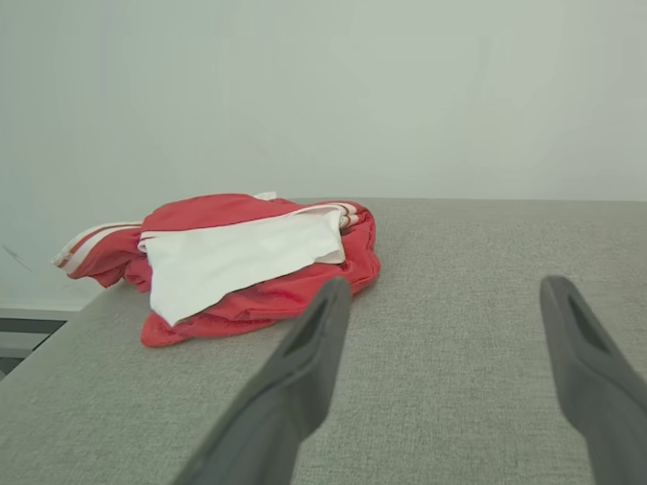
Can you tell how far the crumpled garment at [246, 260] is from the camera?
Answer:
Roughly 32.8 cm
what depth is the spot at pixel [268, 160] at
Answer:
Roughly 71.1 cm
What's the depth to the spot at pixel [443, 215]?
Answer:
Roughly 44.0 cm
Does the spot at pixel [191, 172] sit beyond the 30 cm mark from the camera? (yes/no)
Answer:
Yes
